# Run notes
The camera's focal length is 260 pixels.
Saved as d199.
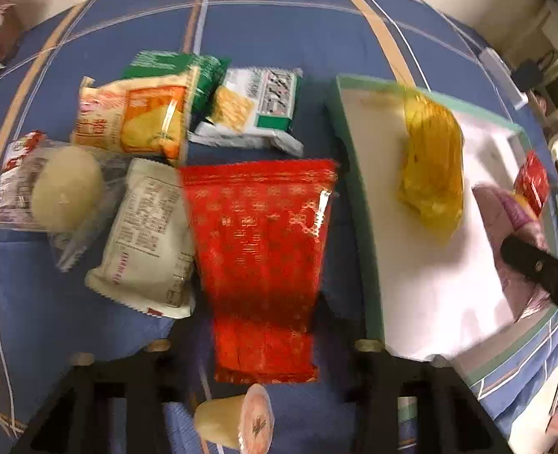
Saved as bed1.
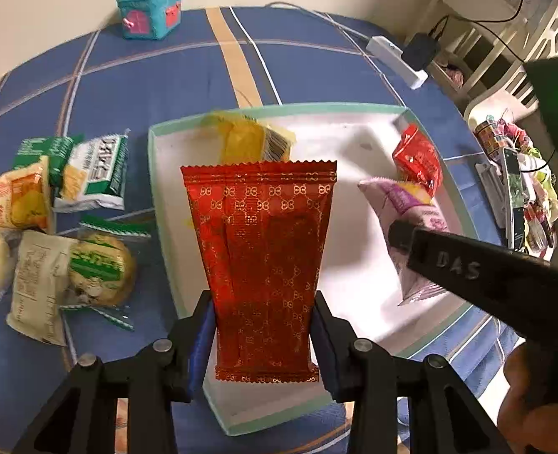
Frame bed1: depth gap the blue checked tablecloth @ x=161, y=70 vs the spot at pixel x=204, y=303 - 0.159 meters
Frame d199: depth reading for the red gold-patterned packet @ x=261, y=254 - 0.097 meters
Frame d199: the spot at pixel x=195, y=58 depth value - 0.146 meters
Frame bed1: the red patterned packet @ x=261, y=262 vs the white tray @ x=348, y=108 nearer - the red patterned packet
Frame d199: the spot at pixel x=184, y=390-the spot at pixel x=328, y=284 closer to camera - the spot at pixel x=184, y=390
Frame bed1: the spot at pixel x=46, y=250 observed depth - 0.127 meters
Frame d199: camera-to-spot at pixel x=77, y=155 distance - 0.113 meters
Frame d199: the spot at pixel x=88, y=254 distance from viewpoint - 0.136 meters
